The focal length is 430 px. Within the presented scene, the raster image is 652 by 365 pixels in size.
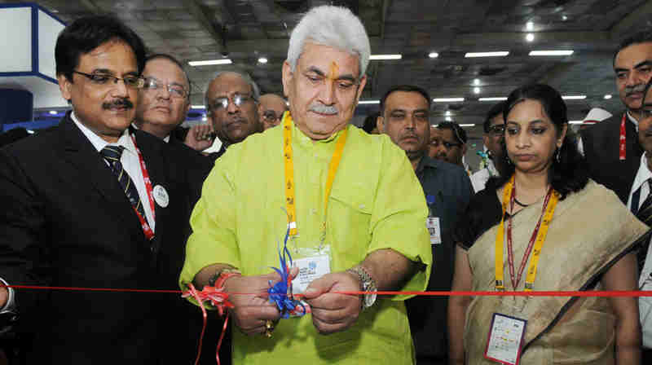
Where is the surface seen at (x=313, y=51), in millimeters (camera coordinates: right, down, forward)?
(-41, -428, 1421)

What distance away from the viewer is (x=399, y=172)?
56.2 inches

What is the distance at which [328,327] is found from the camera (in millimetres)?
1139

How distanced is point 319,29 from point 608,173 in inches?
87.4

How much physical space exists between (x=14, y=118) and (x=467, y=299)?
6.15 meters

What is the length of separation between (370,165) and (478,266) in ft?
3.38

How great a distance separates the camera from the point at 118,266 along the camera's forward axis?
1.57 m

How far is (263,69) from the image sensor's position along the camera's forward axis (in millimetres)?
13859

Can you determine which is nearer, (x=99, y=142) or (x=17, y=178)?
(x=17, y=178)

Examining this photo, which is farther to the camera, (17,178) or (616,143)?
(616,143)

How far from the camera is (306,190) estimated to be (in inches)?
54.7

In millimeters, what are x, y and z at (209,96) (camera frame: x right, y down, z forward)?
(-858, -635, 3207)

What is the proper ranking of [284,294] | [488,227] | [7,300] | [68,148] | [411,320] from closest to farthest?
[284,294], [7,300], [68,148], [488,227], [411,320]

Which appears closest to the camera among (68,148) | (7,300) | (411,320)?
(7,300)

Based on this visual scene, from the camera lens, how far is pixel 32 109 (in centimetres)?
592

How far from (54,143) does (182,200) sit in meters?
0.55

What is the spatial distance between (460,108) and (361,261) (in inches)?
803

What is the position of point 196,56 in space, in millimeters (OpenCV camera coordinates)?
(-3695, -3602, 12422)

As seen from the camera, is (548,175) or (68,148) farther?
(548,175)

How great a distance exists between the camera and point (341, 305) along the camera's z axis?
1123 millimetres

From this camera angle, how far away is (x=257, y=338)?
4.60 ft

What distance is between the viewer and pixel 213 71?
13938 mm

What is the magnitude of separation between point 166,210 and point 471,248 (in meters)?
1.45
